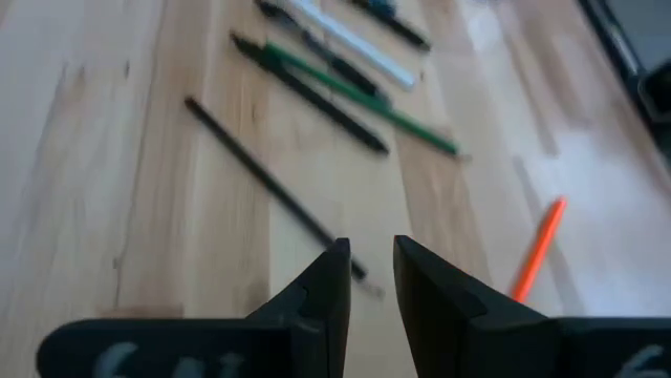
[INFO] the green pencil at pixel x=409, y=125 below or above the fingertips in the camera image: above
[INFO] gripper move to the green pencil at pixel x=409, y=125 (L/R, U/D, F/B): 4.1 cm to the right, 1.7 cm up, 15.2 cm forward
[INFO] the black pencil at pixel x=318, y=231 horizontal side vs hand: left
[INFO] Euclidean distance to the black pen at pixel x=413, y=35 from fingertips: 23.9 cm
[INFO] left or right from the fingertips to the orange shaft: right
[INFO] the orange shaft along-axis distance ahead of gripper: 11.8 cm
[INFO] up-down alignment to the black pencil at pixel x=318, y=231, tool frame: 3.5 cm down
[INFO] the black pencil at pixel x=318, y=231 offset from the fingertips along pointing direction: 8.6 cm
